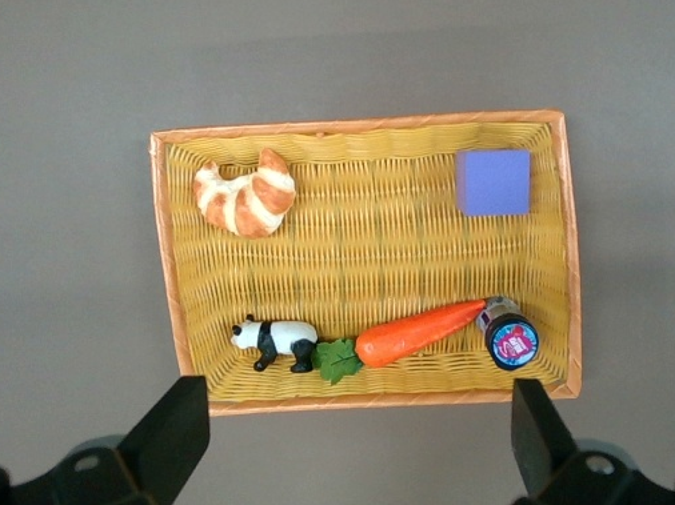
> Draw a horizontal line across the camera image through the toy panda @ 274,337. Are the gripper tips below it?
yes
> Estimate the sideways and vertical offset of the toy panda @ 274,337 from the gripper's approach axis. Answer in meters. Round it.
0.11 meters to the left, 0.10 meters down
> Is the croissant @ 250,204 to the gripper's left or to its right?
left
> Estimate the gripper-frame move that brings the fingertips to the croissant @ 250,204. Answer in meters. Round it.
0.13 meters to the left, 0.04 meters up, 0.34 meters forward
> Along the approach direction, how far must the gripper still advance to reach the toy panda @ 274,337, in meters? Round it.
0.36 meters
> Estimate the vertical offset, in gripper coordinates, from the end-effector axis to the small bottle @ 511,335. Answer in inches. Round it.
3 inches down
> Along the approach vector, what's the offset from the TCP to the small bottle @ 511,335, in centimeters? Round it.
31 centimeters
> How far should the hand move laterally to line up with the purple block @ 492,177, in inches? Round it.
4 inches to the right
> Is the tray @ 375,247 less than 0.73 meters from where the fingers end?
yes
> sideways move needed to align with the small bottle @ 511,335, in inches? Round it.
5 inches to the right
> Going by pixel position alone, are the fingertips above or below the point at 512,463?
above
